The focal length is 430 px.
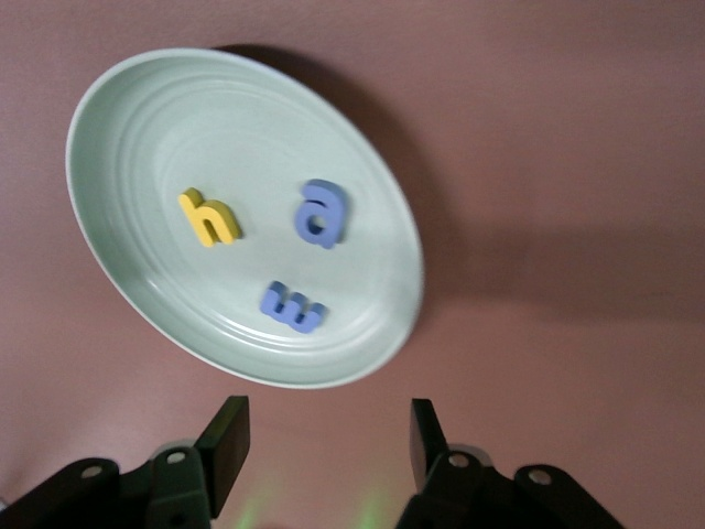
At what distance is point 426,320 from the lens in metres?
0.246

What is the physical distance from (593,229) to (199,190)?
0.655 feet

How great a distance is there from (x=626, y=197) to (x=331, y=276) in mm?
147

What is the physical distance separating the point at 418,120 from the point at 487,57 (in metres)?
0.036

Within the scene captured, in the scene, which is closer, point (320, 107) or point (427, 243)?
point (320, 107)

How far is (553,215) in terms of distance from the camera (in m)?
0.192

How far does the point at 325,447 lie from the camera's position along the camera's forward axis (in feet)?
1.169

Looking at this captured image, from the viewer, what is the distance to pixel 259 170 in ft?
0.711

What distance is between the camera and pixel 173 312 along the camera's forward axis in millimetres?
286

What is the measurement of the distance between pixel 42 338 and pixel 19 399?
0.155 m

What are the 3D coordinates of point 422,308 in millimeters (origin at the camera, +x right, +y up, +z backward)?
(38, -22, -242)

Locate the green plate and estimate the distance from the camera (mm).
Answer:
(133,105), 210 mm

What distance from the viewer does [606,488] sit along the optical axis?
11.30 inches

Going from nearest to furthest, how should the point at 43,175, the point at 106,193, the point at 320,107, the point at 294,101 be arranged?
the point at 320,107, the point at 294,101, the point at 106,193, the point at 43,175

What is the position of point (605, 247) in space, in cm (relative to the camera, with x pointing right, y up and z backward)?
(11.4, 1.0, -19.3)

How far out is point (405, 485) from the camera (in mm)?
354

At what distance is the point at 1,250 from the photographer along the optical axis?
1.080 feet

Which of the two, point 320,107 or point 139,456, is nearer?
point 320,107
